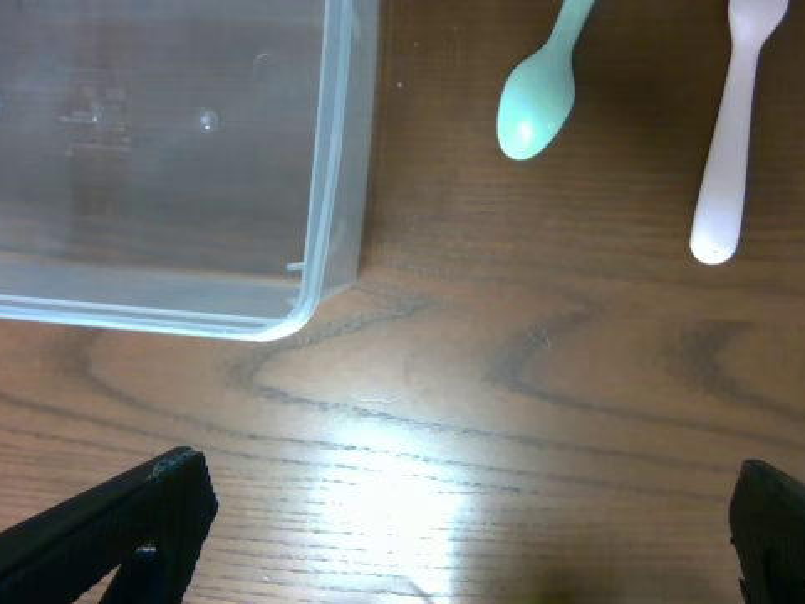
Input: Along the approach vector, what's the offset from the TCP to the pale pink spoon at pixel x=728, y=136? Give it in millimetres. A rough figure will do.
Output: 196 mm
Input: by how far is the pale pink spoon at pixel x=728, y=136 above or below the gripper axis in the wrist cam image
Give it in millimetres. A rough figure will do.
Output: up 35 mm
Input: The pale pink spoon at pixel x=728, y=136, relative to the gripper: left side or right side?
Output: right
